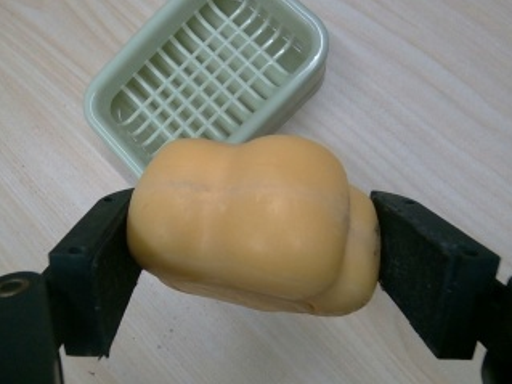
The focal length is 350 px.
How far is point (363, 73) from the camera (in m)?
0.197
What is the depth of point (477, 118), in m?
0.184
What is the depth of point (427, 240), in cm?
7.2
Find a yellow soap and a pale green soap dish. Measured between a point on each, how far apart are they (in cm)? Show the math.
Yellow soap: at (254, 224), depth ~ 7.0 cm
Pale green soap dish: at (215, 71), depth ~ 19.6 cm
Difference in the image plane ~ 7.4 cm
Depth difference = 19.6 - 7.0 = 12.6 cm
Total distance = sqrt(difference in the image plane**2 + depth difference**2) = sqrt(7.4**2 + 12.6**2) = 14.6 cm
